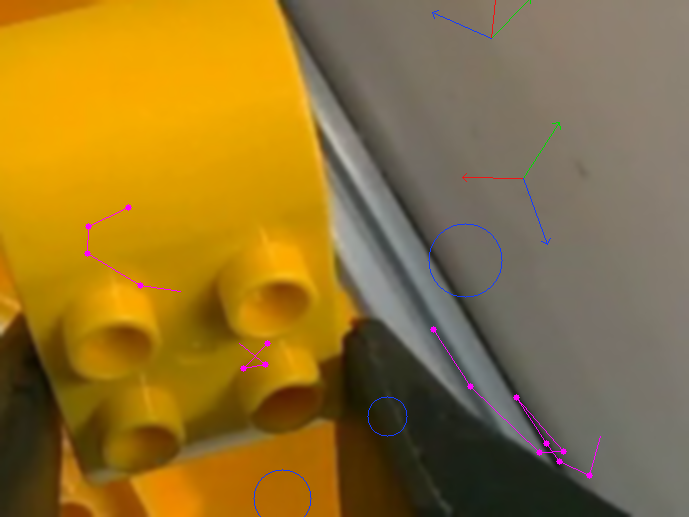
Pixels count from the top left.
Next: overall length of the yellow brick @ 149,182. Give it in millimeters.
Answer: 50 millimeters
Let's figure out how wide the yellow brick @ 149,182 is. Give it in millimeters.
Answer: 33 millimeters
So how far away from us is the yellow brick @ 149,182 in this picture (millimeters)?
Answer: 115 millimeters
